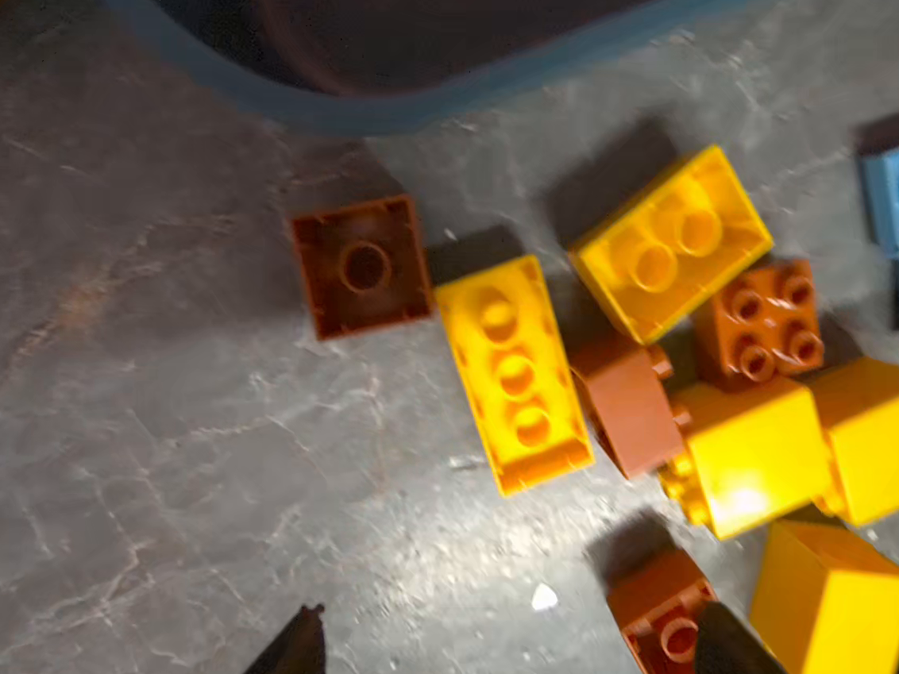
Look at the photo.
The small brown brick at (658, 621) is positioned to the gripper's right.
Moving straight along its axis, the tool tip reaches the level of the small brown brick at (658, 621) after 2.1 in.
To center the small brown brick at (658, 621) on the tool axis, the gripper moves 1.9 in to the right and 2.7 in down.
